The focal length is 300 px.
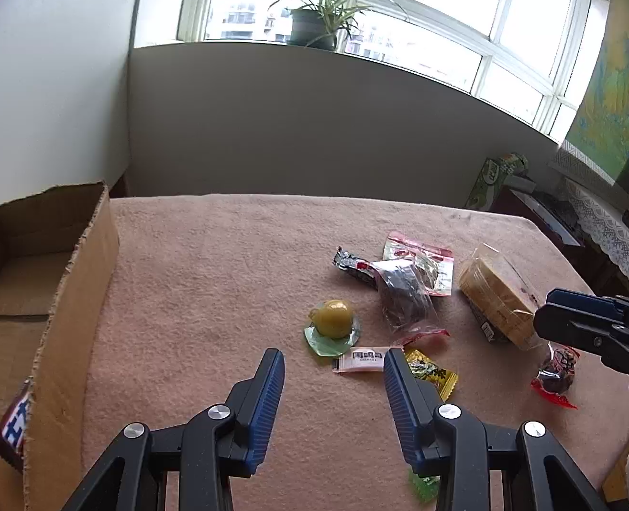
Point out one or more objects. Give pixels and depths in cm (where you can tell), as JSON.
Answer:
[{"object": "white sachet", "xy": [364, 360], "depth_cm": 18.4}, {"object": "wrapped snack", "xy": [15, 424]}, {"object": "cardboard box", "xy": [29, 326]}, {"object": "pink cloth-covered table", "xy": [225, 269], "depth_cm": 23.8}, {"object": "red-wrapped snack", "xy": [555, 379], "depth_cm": 16.5}, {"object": "yellow jelly cup", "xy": [333, 319], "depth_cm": 20.0}]

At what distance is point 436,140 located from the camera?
0.808m

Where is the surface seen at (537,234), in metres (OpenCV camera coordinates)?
(0.410, -0.048, 0.430)

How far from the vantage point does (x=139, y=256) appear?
9.05 inches

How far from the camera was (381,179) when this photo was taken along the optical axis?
2.847 feet

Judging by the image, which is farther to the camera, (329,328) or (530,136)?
(530,136)

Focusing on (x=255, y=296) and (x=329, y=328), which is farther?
(x=255, y=296)

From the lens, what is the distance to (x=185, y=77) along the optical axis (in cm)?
56.6

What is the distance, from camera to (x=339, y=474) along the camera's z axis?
12.6 cm

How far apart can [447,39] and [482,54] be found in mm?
252

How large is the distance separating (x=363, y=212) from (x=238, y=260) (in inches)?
6.69

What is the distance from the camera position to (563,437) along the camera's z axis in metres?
0.141

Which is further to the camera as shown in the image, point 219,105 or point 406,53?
point 406,53

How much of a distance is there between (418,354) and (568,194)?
132.4 cm

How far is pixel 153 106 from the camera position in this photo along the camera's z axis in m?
0.588

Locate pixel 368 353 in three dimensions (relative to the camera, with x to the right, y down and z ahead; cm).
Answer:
(3.6, 6.6, 19.0)

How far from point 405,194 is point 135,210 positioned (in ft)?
2.711

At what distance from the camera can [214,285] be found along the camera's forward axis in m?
0.221
